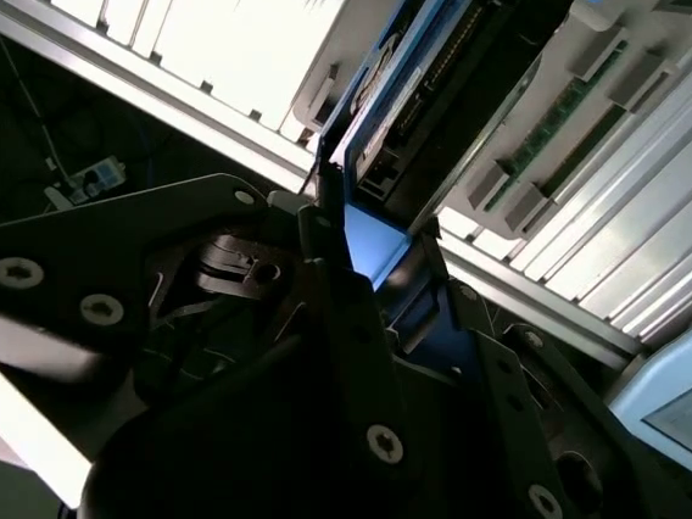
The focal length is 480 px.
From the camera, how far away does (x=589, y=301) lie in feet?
1.419

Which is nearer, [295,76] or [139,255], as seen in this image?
[139,255]

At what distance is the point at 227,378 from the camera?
0.238 feet

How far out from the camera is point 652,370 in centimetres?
42.9

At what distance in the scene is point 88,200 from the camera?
1269 millimetres

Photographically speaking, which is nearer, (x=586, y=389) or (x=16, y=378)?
(x=16, y=378)

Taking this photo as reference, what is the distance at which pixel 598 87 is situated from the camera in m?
0.328

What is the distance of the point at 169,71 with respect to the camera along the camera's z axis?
335 millimetres

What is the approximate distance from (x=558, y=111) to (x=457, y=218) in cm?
10.9

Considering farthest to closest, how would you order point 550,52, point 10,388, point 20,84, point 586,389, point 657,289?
point 20,84 > point 657,289 > point 550,52 > point 586,389 > point 10,388

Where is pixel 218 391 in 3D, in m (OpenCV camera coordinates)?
(-0.019, 0.019, 0.070)

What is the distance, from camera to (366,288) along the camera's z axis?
0.095 metres

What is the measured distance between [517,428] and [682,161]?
37.5 centimetres

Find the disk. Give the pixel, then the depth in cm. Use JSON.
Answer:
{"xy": [370, 235], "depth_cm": 13.2}

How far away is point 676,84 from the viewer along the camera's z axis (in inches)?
13.15

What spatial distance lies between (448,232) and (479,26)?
0.927 feet

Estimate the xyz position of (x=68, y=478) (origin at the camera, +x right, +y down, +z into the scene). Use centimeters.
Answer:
(-3.6, 2.8, 6.1)
